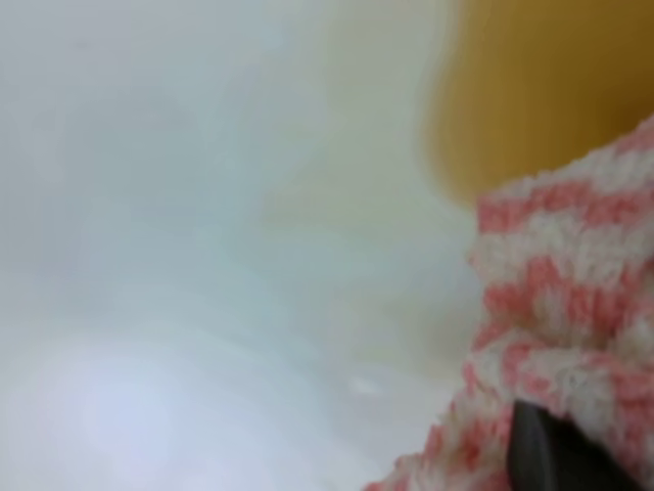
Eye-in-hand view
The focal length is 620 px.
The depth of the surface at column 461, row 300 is 17.7 centimetres.
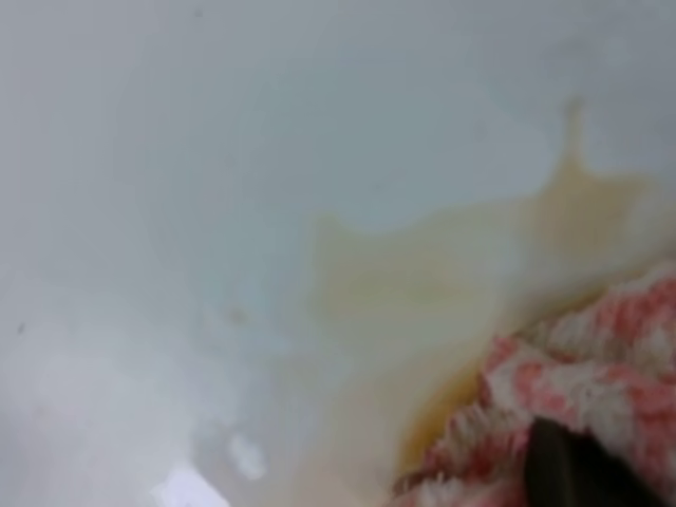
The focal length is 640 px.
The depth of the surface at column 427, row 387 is 14.5 centimetres.
